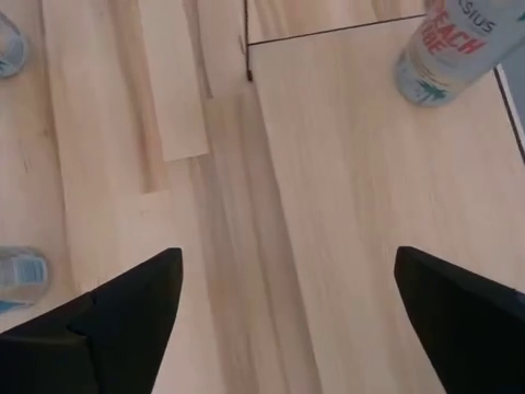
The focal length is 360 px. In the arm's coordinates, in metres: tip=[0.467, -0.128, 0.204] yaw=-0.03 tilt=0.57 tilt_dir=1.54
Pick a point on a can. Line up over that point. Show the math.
Can: at (473, 31)
Spot straight below the gripper: (272, 270)
Offset right in the image ≈ 0.110 m
Offset up in the image ≈ 0.131 m
Image right, in the arm's axes = (cos(yaw), sin(yaw)) = (cos(-0.03), sin(-0.03)) = (1.000, -0.030)
Image up, in the arm's axes = (-sin(yaw), cos(yaw)) = (0.030, 1.000)
Move = offset right × image right + offset up × image up = 0.110 × (1.000, -0.030) + 0.131 × (0.030, 1.000) = (0.114, 0.128) m
Target = tip + move = (0.467, -0.128) + (0.114, 0.128) = (0.581, 0.000) m
Length of the move = √(0.114² + 0.128²) = 0.171 m
Lined up already (within 0.02 m)? 0.171 ≥ 0.02, so no
